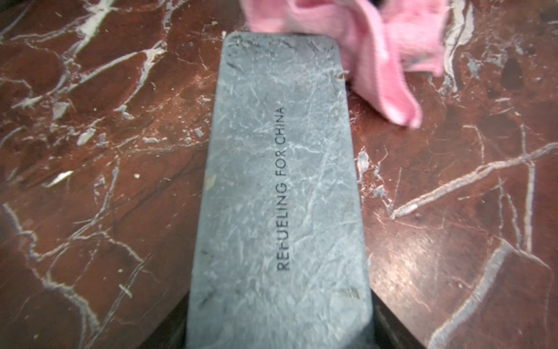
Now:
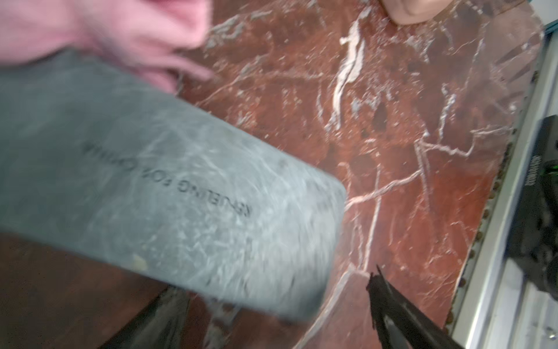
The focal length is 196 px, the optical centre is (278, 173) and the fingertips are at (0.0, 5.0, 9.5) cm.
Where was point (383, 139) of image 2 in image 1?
[521, 96]
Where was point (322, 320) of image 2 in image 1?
[474, 302]
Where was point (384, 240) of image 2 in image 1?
[553, 215]
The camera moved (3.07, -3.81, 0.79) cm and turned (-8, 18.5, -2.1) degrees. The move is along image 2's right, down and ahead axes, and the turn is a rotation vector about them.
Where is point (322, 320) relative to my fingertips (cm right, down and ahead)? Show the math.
Match in image 1: (474, 302)
Lens distortion: small
Corrected for the turn = (474, 302) rotated by (8, -18.5, 2.1) degrees = (365, 249)
Parallax in y = 249 - 320 = -71 px
Pixels from centre = 249 - 173 = 76 px
Depth = (focal length · move down - pixels from centre · move ahead) / parallax = (196 · (-3.81) - 76 · 0.79) / (-71) = (-746.76 - 60.04) / (-71) = -806.8 / (-71) = 11.4 cm
Right of the camera ≈ 2.5 cm
Down from the camera ≈ 8.0 cm
Offset = (right, down, depth) - fingertips = (2.5, 8.0, 11.4) - (0.0, 5.0, 9.5) = (2.5, 3.0, 1.9) cm
Between the fingers? no
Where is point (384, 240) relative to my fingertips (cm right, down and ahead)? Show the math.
Match in image 1: (553, 215)
Lens distortion: small
Corrected for the turn = (553, 215) rotated by (8, -18.5, 2.1) degrees = (417, 185)
Parallax in y = 185 - 240 = -55 px
Pixels from centre = 185 - 173 = 12 px
Depth = (focal length · move down - pixels from centre · move ahead) / parallax = (196 · (-3.81) - 12 · 0.79) / (-55) = (-746.76 - 9.48) / (-55) = -756.24 / (-55) = 13.7 cm
Right of the camera ≈ 7.4 cm
Down from the camera ≈ 4.4 cm
Offset = (right, down, depth) - fingertips = (7.4, 4.4, 13.7) - (0.0, 5.0, 9.5) = (7.4, -0.6, 4.2) cm
Between the fingers? no
